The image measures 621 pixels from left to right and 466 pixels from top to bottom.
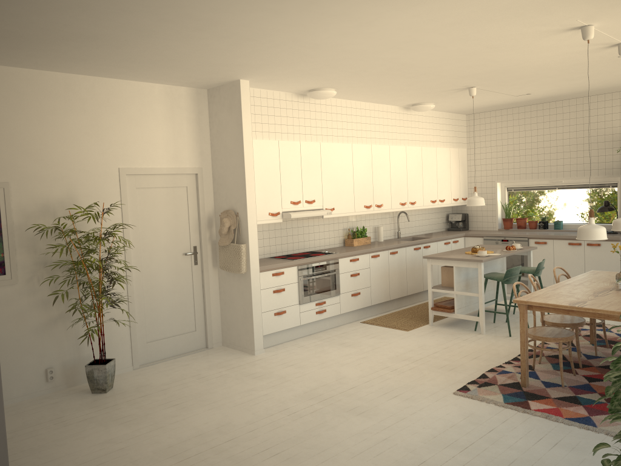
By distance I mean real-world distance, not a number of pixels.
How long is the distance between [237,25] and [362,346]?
360 centimetres

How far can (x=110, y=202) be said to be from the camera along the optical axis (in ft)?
17.2

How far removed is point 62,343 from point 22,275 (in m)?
0.72

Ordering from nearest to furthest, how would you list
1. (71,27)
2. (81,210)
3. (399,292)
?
(71,27) → (81,210) → (399,292)

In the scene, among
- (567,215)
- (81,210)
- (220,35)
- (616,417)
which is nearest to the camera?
(616,417)

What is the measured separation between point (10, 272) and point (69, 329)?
75 centimetres

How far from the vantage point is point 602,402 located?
4089 mm

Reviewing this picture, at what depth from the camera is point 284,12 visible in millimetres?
3566

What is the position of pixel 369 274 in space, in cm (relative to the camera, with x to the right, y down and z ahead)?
(77, 60, 710)

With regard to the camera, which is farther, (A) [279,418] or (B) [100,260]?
(B) [100,260]

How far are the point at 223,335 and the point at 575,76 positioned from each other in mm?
5057

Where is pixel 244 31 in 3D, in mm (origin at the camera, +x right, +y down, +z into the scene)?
(-483, -1446, 3946)

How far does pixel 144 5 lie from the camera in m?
3.31

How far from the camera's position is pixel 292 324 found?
6172 millimetres

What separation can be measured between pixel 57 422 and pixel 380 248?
4372mm

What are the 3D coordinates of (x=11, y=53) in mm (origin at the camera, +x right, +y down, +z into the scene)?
(-2347, -1377, 4227)

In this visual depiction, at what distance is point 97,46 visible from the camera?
414 centimetres

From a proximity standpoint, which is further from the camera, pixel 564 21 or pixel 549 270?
pixel 549 270

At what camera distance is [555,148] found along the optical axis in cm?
815

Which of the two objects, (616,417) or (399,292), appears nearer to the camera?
(616,417)

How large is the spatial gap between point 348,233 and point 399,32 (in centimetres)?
372

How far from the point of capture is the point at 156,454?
360 centimetres

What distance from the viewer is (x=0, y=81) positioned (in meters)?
4.57
